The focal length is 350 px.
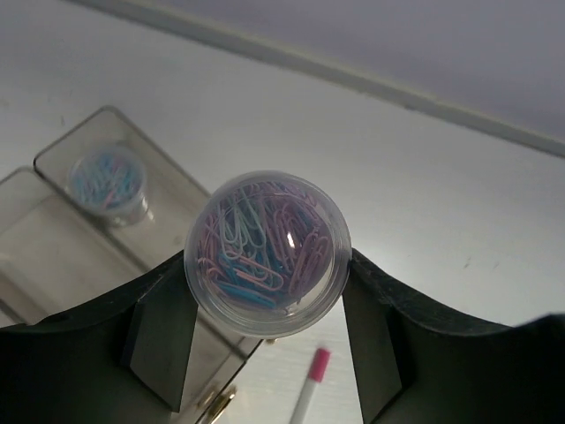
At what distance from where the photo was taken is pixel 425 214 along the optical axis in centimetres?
41.2

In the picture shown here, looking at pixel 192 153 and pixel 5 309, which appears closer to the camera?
pixel 5 309

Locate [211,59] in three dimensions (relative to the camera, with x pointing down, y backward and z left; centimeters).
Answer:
(-17.9, -39.0, 8.4)

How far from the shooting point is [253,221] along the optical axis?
127 millimetres

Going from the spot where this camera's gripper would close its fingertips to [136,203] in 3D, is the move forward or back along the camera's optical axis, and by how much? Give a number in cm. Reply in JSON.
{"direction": "forward", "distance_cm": 13.1}

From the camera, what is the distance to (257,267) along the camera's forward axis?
0.13 meters

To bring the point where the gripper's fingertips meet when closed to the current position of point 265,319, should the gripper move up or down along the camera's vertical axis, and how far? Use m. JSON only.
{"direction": "down", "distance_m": 0.021}

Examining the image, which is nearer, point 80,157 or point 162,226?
point 80,157

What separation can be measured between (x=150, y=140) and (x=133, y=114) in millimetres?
33

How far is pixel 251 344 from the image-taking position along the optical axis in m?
0.32

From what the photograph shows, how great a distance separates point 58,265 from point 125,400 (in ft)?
0.89

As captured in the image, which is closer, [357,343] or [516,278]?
[357,343]

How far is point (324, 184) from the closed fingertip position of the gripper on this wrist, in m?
0.25

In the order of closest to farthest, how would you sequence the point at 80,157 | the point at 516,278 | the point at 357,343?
the point at 357,343
the point at 80,157
the point at 516,278

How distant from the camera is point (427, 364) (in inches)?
2.35

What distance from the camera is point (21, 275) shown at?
28.8 centimetres

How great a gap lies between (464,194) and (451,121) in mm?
109

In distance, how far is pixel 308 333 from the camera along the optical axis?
13.32 inches

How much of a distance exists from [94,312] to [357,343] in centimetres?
8.1

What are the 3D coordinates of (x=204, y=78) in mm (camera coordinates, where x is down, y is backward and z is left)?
(-154, -382, 89)

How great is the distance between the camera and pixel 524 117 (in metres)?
0.50

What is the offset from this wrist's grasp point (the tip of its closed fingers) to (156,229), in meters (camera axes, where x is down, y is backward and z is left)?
(-0.005, -0.177, 0.116)

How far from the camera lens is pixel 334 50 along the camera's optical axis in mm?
437

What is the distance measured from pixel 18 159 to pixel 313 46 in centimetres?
34.7

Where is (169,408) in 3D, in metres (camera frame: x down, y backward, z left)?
(0.059, -0.106, 0.036)

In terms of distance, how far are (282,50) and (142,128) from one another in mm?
207

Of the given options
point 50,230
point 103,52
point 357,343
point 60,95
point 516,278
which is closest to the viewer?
point 357,343
